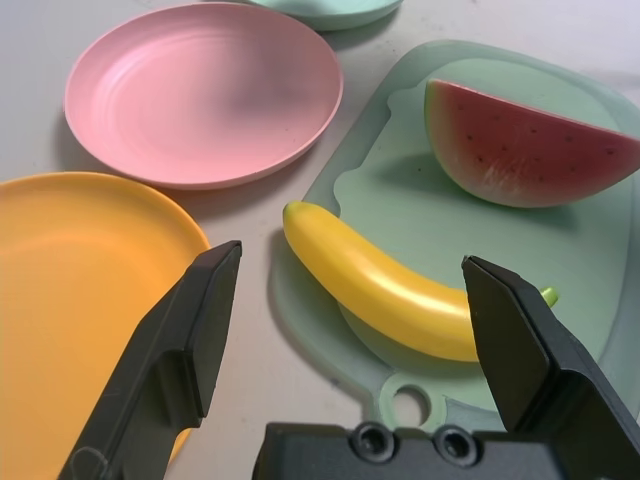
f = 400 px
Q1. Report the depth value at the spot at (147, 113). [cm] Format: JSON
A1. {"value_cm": 30.2}

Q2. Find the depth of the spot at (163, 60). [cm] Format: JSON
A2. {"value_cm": 33.1}

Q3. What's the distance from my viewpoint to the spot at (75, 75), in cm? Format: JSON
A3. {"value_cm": 29.0}

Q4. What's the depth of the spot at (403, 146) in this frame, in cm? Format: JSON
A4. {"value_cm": 29.4}

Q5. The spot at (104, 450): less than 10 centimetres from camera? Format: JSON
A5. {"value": true}

